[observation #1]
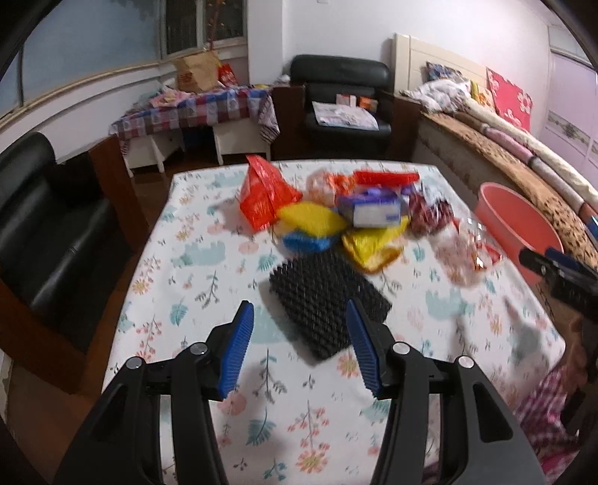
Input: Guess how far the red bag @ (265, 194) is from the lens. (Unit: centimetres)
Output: 26.9
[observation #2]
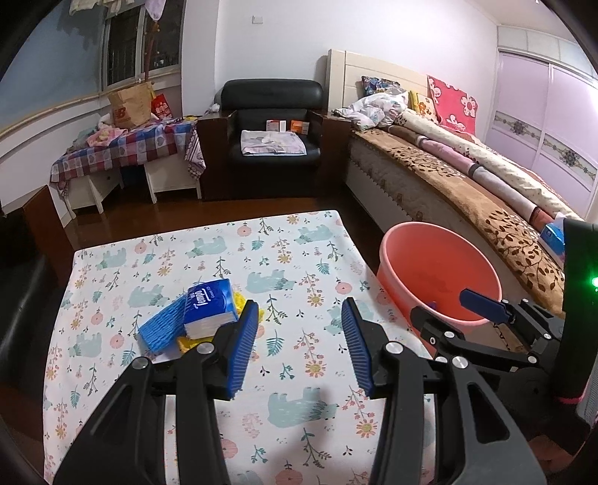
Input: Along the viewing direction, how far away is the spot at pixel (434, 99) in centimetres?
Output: 159.5
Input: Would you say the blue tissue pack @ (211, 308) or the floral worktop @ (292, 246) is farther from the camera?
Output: floral worktop
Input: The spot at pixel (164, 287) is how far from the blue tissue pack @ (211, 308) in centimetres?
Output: 12.9
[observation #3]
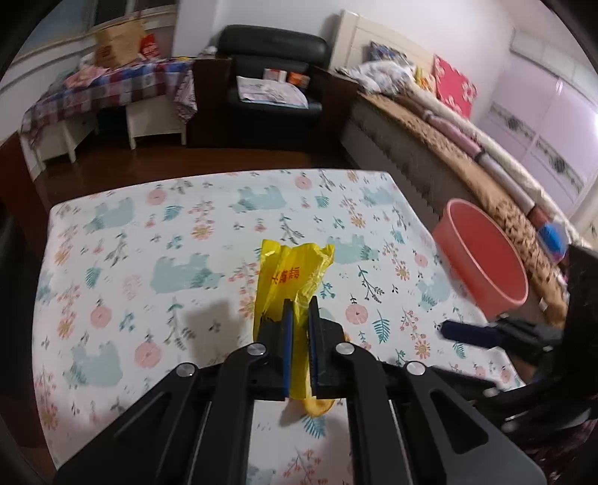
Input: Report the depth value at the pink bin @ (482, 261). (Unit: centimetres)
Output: 37.8
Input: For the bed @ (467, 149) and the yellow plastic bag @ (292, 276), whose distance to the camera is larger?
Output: bed
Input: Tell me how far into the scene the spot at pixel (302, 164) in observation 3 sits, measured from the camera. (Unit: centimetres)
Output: 125.2
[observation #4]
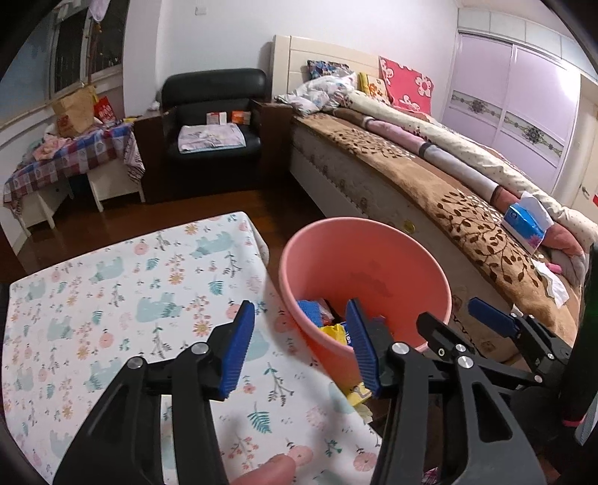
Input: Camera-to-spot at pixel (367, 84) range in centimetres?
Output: 155.0
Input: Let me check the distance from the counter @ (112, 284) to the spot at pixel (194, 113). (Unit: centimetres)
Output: 148.1
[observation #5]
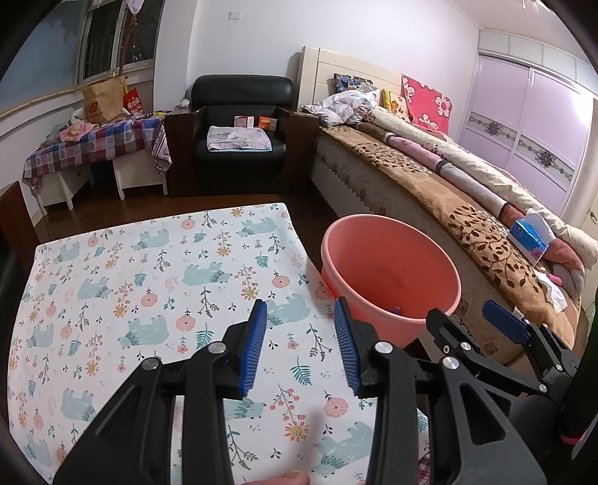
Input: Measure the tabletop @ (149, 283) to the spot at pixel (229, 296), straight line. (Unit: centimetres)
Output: 11.2
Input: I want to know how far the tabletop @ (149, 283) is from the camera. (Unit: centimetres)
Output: 25.1
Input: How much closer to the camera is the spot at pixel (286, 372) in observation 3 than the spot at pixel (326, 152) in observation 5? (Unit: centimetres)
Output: 115.9
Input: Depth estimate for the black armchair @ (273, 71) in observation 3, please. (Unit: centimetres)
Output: 114.8
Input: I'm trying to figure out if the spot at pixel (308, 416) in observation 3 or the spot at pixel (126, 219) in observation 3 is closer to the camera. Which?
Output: spot at pixel (308, 416) in observation 3
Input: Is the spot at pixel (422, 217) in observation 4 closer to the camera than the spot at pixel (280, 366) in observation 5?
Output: No.
